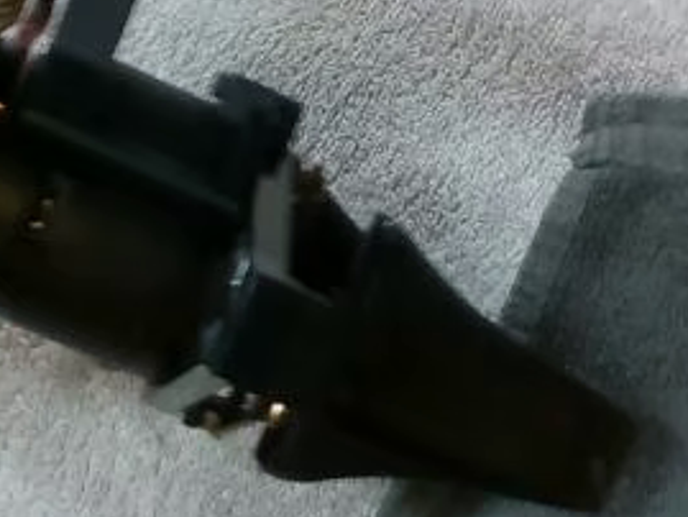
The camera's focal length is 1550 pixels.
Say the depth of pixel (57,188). 0.282 metres
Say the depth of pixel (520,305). 0.420 metres
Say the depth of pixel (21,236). 0.281 metres
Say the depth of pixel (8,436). 0.472 metres
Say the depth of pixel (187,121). 0.296 metres
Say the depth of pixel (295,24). 0.508 metres
